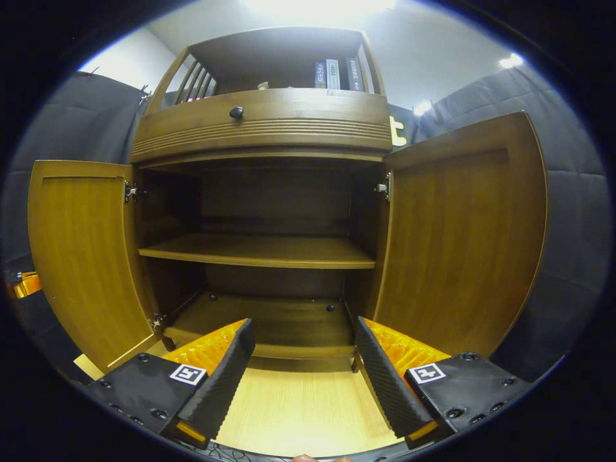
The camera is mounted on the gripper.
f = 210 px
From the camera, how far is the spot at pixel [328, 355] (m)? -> About 0.434 meters
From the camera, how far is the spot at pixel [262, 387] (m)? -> About 0.375 meters
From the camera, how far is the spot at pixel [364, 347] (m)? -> About 0.111 meters
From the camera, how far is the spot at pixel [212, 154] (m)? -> About 0.320 meters
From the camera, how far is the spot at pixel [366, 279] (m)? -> About 0.431 meters
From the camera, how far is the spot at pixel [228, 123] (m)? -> About 0.305 meters
